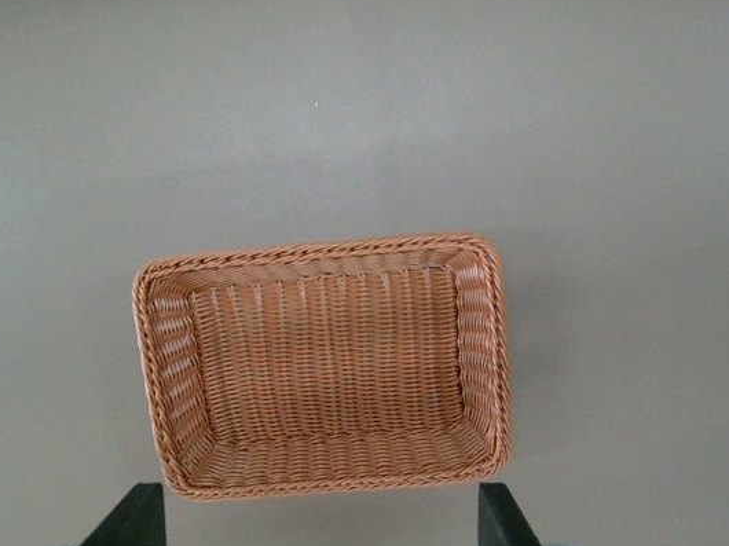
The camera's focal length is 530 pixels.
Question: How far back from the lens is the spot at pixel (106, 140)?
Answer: 53.6 centimetres.

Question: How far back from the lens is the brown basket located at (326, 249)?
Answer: 49.0 centimetres.

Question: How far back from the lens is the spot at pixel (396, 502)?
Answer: 58.2 centimetres.

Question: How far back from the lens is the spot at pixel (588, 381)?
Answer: 56.7 centimetres.

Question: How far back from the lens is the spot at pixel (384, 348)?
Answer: 55.8 centimetres.

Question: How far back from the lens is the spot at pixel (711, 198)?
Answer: 54.6 centimetres.

